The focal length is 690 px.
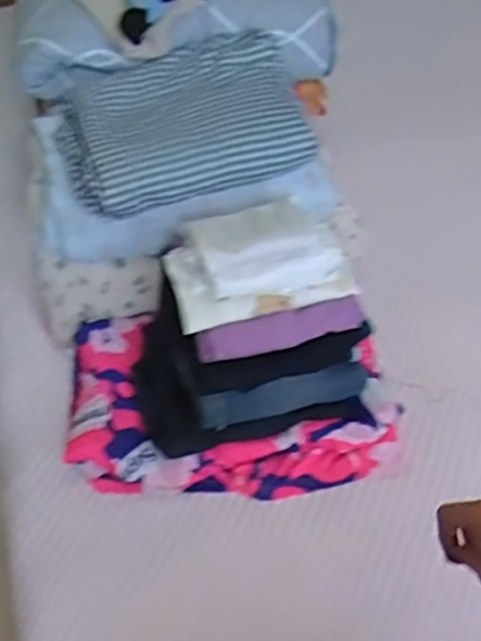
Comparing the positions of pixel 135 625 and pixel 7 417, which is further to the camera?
pixel 7 417

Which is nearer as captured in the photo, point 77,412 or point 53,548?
point 53,548

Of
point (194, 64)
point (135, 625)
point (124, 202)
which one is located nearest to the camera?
point (135, 625)

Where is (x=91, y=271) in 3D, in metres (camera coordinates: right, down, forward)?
(-0.240, -0.079, 1.100)

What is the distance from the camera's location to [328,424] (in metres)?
1.033

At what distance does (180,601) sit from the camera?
2.952 ft

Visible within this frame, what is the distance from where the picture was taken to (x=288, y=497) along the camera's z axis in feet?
3.320

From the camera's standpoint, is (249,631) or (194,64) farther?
(194,64)

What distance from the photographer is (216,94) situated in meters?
1.091

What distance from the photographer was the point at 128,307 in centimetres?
111.5

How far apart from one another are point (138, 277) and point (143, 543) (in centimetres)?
40.5

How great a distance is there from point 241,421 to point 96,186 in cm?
40.0

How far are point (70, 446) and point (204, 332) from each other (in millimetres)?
275

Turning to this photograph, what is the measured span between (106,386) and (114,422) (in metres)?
0.065

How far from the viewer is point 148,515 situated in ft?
3.165

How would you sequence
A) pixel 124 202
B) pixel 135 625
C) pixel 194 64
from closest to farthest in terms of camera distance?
pixel 135 625
pixel 124 202
pixel 194 64

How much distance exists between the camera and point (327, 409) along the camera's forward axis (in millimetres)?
1036

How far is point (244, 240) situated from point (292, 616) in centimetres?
50.0

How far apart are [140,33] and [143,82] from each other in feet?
0.267

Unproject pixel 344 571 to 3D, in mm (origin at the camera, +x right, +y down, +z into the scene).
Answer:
(140, 340, 960)

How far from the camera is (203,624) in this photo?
2.922 feet

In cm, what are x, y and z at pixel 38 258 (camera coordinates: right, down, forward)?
(-33.1, -10.2, 111.3)

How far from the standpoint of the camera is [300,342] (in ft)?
3.184
